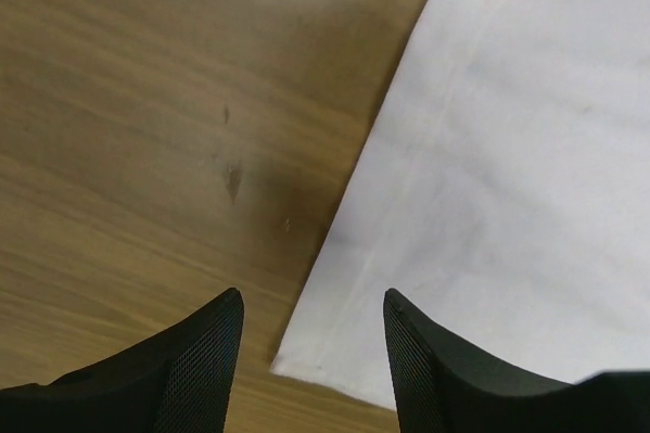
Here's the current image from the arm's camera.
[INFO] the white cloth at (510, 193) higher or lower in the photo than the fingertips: higher
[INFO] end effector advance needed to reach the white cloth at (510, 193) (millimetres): 38
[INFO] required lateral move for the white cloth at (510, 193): right
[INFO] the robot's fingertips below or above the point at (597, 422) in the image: above
